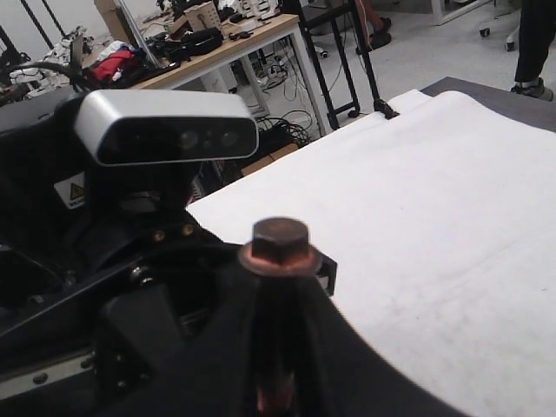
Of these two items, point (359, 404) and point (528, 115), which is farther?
point (528, 115)

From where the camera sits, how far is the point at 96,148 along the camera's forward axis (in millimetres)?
156

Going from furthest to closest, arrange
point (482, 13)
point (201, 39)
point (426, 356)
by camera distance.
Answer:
point (482, 13), point (201, 39), point (426, 356)

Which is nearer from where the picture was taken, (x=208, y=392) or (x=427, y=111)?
(x=208, y=392)

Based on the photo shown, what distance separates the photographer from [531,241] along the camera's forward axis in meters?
0.414

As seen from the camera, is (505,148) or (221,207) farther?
(221,207)

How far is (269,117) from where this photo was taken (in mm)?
2841

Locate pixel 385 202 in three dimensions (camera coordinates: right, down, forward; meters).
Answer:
(0.135, 0.016, 0.541)

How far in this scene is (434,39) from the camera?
3.035 m

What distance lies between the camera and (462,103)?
0.659 metres

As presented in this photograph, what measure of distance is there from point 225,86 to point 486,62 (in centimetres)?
179.4

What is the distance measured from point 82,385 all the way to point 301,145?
1.945 metres

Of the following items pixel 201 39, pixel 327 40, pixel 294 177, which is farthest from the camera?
pixel 327 40

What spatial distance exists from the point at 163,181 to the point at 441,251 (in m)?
0.338

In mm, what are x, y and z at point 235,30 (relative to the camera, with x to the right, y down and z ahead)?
(-185, -679, 1826)

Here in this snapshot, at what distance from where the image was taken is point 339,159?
26.21 inches

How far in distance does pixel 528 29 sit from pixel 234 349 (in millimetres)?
2027

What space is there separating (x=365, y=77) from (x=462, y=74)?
62.7 centimetres

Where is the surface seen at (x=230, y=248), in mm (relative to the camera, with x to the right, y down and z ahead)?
(-21, 26, 188)

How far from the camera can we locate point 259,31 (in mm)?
1718

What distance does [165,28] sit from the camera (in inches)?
110.09

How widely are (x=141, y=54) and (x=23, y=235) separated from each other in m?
1.758

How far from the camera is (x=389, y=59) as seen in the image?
303.5 cm
